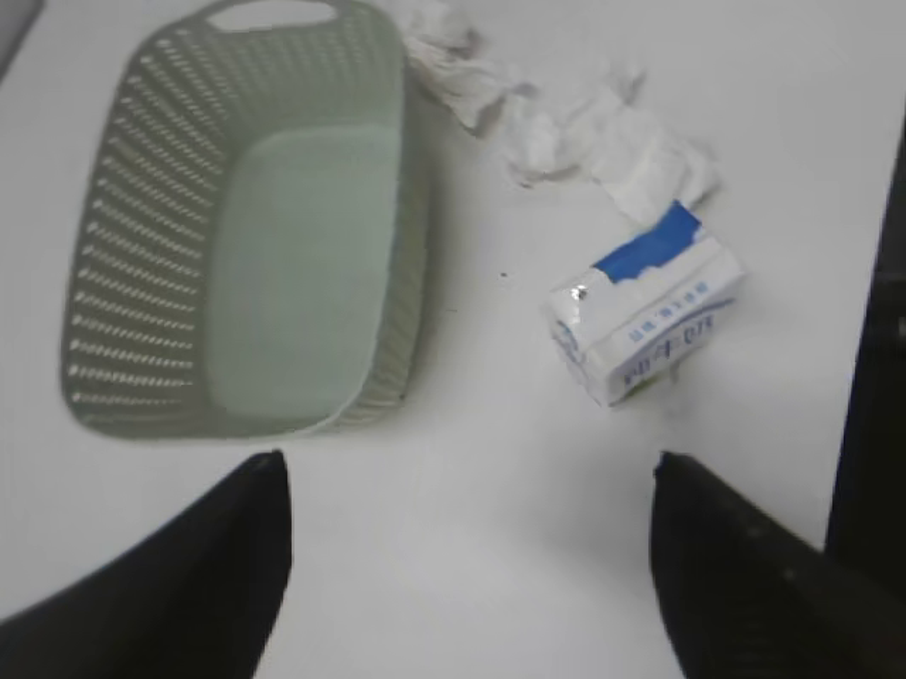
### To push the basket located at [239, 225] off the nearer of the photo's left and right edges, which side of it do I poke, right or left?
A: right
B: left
A

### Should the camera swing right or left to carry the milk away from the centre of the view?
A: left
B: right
A

